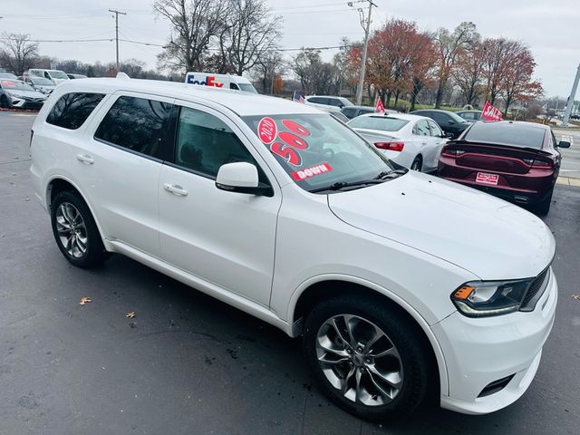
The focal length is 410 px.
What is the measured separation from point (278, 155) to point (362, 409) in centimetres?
163

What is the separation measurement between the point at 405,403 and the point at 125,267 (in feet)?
10.2

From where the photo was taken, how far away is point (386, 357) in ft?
7.42

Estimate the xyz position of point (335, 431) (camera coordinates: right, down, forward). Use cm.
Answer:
(26, 121, 228)

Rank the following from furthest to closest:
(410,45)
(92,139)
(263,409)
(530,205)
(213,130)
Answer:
(410,45) > (530,205) > (92,139) > (213,130) > (263,409)

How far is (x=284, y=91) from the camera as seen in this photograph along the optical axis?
69500 millimetres

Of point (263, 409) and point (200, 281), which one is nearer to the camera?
point (263, 409)

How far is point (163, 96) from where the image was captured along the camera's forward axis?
127 inches

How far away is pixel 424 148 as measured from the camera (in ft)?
27.9

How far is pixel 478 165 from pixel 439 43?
50.7 metres

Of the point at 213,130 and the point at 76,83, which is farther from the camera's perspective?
the point at 76,83

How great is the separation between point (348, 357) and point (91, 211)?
2605 mm

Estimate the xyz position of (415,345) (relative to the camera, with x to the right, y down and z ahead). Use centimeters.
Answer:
(65, 66, 209)

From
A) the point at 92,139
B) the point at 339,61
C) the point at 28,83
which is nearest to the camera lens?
the point at 92,139

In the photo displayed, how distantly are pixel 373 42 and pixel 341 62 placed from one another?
18.1 meters

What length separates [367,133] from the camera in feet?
26.3

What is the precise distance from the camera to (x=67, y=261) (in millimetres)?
4215

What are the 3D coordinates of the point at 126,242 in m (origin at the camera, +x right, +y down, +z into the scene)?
(-1.41, 0.21, 3.49)

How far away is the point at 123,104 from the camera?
3477 mm

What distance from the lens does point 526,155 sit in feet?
19.5

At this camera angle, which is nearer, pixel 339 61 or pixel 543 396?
pixel 543 396

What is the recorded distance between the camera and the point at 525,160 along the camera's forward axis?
5969 millimetres

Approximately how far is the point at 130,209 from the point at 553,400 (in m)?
3.32
